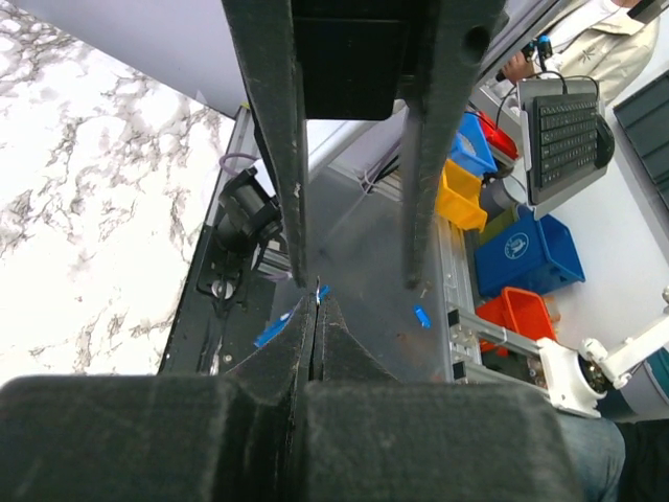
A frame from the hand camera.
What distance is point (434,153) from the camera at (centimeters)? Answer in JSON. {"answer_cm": 12.8}
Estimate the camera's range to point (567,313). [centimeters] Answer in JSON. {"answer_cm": 228.0}
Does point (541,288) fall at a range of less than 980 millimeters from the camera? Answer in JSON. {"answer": false}
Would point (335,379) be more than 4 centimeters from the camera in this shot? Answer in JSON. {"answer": true}
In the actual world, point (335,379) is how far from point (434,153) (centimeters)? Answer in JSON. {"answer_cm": 8.1}
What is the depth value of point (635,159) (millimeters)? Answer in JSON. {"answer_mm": 2181}
